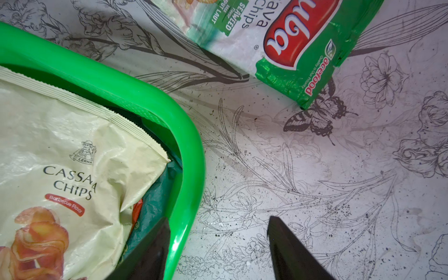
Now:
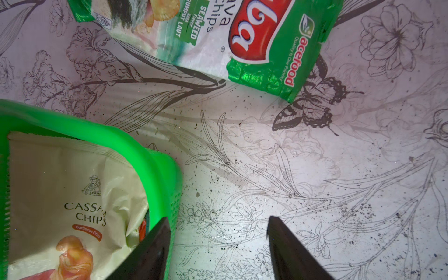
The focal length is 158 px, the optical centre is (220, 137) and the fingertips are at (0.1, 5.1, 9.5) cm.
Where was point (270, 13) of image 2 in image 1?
[304, 30]
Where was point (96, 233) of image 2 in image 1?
[77, 207]
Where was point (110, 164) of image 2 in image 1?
[112, 132]
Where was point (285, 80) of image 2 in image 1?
[305, 89]
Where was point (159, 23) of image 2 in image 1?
[197, 3]
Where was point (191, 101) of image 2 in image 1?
[211, 87]
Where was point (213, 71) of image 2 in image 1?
[242, 64]
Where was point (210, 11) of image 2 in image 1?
[248, 10]
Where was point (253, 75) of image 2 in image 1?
[278, 78]
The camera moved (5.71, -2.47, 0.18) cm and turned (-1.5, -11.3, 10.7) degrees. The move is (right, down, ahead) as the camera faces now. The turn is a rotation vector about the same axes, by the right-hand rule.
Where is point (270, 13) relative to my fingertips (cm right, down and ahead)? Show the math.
Match in image 1: (304, 30)
Lens distortion: small
Without the rotation = (304, 30) rotated by (1.5, 11.3, -10.7) degrees = (325, -9)
Shift in x = 325 - 270 = 55 px
Pixels from centre = 325 - 220 = 105 px
Depth = (focal length × move right - pixels from centre × move ahead) / shift = (158 × 5.71 - 105 × 0.18) / 55 = (902.18 - 18.9) / 55 = 883.28 / 55 = 16.1 cm
Right of the camera ≈ 5.2 cm
Down from the camera ≈ -11.8 cm
Offset = (right, down, depth) - fingertips = (5.2, -11.8, 16.1) - (0.1, 5.1, 9.5) = (5.1, -16.9, 6.6) cm
Between the fingers? no
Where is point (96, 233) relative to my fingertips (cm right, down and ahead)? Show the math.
Match in image 1: (77, 207)
Lens distortion: small
Without the rotation = (77, 207) rotated by (1.5, 11.3, -10.7) degrees = (139, 213)
Shift in x = 139 - 96 = 43 px
Pixels from centre = 139 - 220 = -81 px
Depth = (focal length × move right - pixels from centre × move ahead) / shift = (158 × 5.71 - (-81) × 0.18) / 43 = (902.18 - (-14.58)) / 43 = 916.76 / 43 = 21.3 cm
Right of the camera ≈ -16.7 cm
Down from the camera ≈ 12.2 cm
Offset = (right, down, depth) - fingertips = (-16.7, 12.2, 21.3) - (0.1, 5.1, 9.5) = (-16.8, 7.1, 11.8) cm
Between the fingers? no
